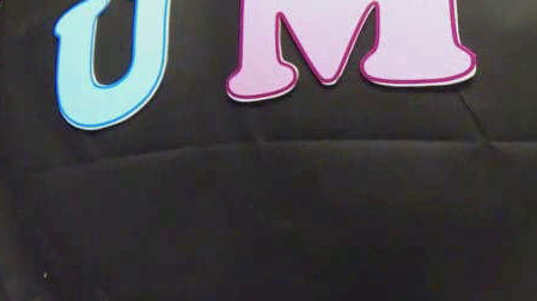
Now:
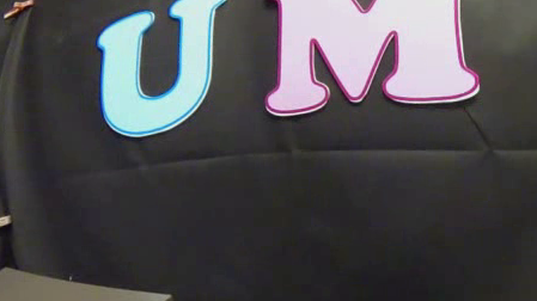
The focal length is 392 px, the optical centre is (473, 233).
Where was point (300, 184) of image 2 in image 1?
[268, 180]
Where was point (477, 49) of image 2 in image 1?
[475, 24]
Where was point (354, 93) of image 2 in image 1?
[327, 75]
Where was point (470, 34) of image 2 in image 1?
[467, 6]
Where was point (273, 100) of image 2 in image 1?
[234, 84]
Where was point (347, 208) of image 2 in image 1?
[321, 207]
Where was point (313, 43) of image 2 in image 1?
[280, 17]
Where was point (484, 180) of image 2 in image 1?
[479, 177]
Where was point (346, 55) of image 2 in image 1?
[317, 30]
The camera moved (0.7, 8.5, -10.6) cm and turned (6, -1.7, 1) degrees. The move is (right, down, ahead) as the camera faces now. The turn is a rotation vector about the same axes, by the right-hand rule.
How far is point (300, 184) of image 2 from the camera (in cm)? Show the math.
In image 1: (268, 180)
Lens distortion: too large to triangulate
Depth by eye ≈ 80.4 cm
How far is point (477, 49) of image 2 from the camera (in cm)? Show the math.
In image 1: (475, 24)
Lens distortion: too large to triangulate
Depth by eye ≈ 74.3 cm
